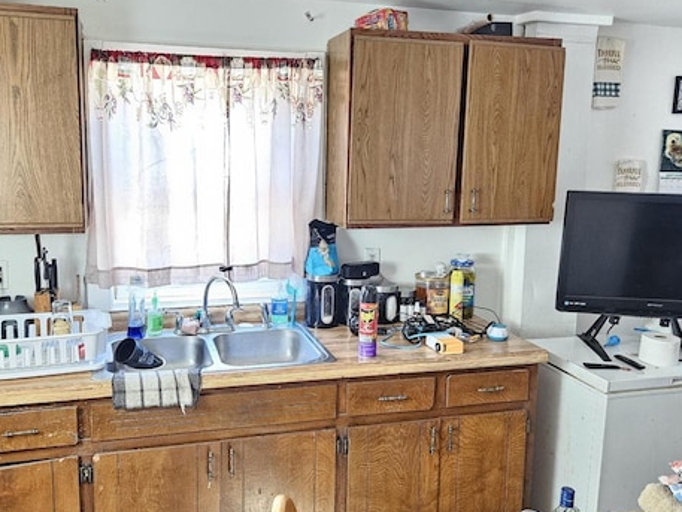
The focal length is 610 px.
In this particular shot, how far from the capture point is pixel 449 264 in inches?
120

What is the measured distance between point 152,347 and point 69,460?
0.58 m

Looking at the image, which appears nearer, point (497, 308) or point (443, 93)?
point (443, 93)

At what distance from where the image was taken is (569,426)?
259 cm

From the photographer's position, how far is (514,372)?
2.45m

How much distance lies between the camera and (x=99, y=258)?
2.48 metres

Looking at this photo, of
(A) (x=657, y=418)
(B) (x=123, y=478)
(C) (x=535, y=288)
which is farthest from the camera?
(C) (x=535, y=288)

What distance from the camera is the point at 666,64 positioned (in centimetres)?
328

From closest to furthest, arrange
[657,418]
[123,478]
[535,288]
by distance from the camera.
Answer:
[123,478] < [657,418] < [535,288]

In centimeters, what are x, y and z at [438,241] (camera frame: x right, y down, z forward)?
(48, -7, 304)

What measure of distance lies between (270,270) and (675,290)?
1727 millimetres

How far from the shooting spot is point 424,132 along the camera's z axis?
2.54 meters

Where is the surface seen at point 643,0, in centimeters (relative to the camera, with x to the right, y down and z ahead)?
(132, -112, 273)

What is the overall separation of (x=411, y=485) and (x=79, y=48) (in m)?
2.05

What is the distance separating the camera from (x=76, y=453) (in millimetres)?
1982

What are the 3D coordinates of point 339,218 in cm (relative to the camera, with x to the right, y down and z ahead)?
(-1, -16, 260)

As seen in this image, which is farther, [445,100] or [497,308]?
[497,308]

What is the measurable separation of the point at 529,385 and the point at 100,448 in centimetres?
163

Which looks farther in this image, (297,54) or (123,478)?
(297,54)

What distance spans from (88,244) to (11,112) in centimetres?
62

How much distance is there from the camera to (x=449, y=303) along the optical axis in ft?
9.52

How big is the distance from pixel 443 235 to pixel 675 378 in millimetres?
1134

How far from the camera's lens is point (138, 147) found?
247 centimetres
